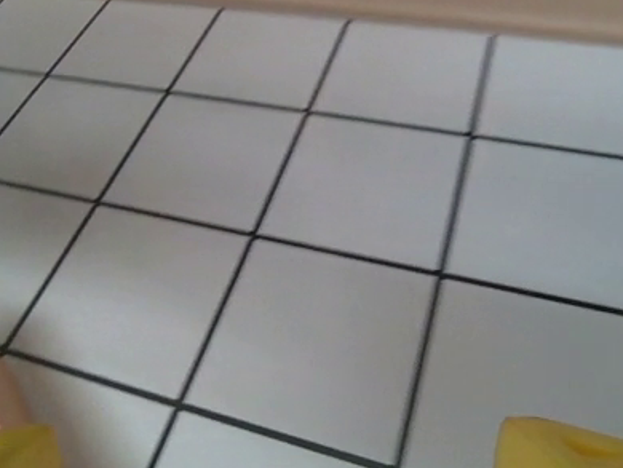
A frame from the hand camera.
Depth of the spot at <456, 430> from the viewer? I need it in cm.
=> approximately 27.2 centimeters
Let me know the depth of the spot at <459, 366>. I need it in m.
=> approximately 0.290 meters
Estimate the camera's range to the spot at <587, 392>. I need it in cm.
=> approximately 27.9 centimeters
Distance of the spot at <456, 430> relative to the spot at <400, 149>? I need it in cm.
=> approximately 16.6 centimeters
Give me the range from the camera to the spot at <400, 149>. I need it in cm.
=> approximately 37.3 centimeters
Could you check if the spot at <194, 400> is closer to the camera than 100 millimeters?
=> no
